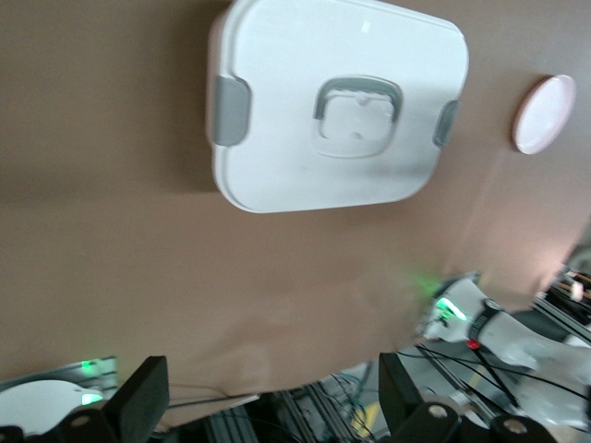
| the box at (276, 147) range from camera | 39.5 cm |
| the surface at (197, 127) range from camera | 49.6 cm |
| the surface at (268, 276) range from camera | 69.6 cm |
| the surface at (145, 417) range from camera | 12.8 cm |
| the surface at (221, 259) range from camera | 62.4 cm |
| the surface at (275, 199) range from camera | 42.8 cm |
